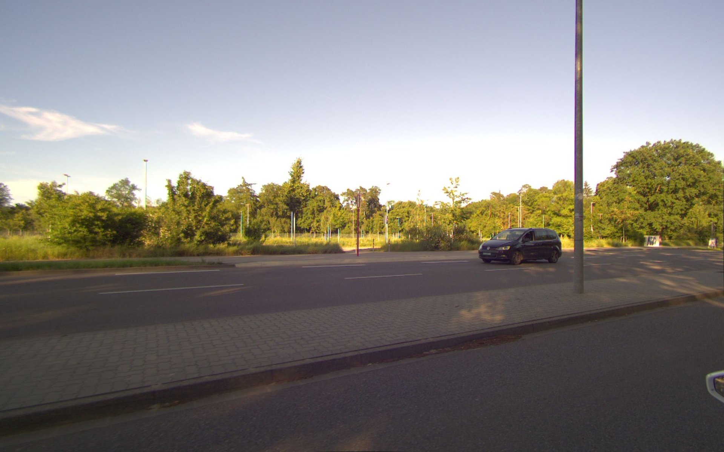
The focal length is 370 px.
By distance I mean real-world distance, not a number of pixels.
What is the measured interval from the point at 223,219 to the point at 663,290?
20822 mm

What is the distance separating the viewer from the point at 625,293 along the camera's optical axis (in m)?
7.74

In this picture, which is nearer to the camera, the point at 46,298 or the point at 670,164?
the point at 46,298

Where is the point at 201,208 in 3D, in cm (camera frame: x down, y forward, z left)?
(-110, 2155, 949)

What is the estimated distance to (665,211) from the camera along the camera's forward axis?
6894 cm

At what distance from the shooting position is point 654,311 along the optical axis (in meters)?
6.73

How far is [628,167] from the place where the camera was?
73.0 meters

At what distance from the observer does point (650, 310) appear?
673 centimetres

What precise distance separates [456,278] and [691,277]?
6.71m

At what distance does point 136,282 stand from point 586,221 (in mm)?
49986

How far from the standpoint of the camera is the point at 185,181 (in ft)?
71.3

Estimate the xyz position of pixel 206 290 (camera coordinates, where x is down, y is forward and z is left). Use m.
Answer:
(1.27, 7.99, 3.40)

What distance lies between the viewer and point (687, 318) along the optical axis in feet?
20.2

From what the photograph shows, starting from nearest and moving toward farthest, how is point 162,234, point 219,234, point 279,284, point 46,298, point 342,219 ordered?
point 46,298
point 279,284
point 162,234
point 219,234
point 342,219

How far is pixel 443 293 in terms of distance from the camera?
24.4 ft

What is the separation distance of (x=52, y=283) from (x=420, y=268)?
9898mm

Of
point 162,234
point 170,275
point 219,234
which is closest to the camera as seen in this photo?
point 170,275

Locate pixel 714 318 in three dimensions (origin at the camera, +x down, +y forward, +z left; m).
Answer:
(1.45, 6.26, -5.89)

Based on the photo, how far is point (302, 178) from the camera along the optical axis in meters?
24.8

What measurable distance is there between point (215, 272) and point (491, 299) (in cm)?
783

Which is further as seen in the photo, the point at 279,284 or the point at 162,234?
the point at 162,234

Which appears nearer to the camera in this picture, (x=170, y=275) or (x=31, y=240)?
(x=170, y=275)

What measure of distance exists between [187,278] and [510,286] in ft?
26.0
